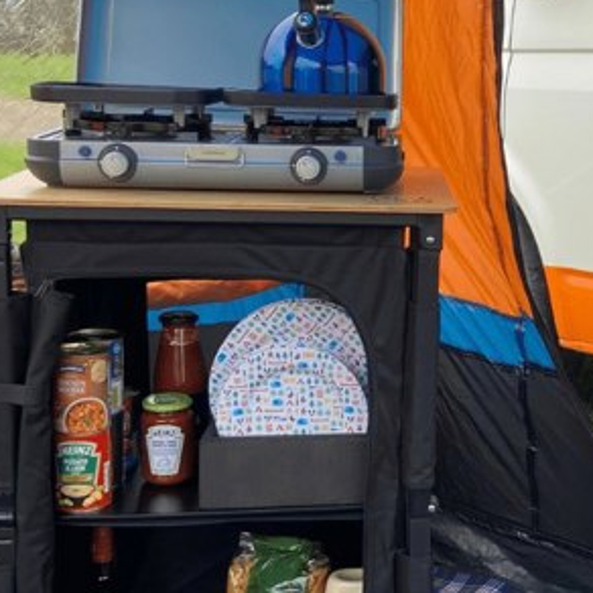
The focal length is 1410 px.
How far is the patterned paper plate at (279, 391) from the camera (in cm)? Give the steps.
Edges: (211, 397), (366, 394)
True size ~ 24.0 cm
Size in pixels = sqrt((366 - 211)**2 + (397 - 394)**2) = 155 px
Distance = focal length * true size / size in pixels = 1410 * 24.0 / 155 = 218.3 cm
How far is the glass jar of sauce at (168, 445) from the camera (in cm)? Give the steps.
Edges: (168, 391), (168, 486)
True size ~ 14.7 cm
Size in pixels = 486 - 391 = 95 px
Distance = focal length * true size / size in pixels = 1410 * 14.7 / 95 = 218.2 cm
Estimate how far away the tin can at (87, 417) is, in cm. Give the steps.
Edges: (84, 340), (84, 514)
True size ~ 25.5 cm
Size in pixels = 514 - 340 = 174 px
Distance = focal length * true size / size in pixels = 1410 * 25.5 / 174 = 206.6 cm
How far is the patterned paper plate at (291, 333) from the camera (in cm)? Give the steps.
Edges: (211, 365), (367, 361)
True size ~ 24.6 cm
Size in pixels = sqrt((367 - 211)**2 + (365 - 361)**2) = 156 px
Distance = focal length * true size / size in pixels = 1410 * 24.6 / 156 = 222.3 cm
